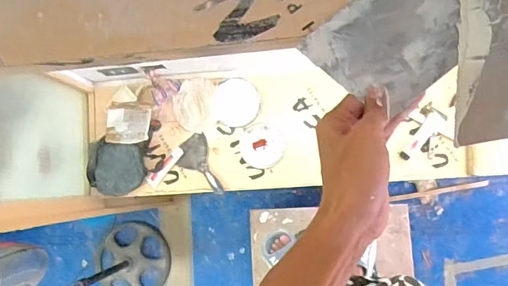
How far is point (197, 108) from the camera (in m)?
1.48
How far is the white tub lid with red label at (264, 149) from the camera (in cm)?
145.3
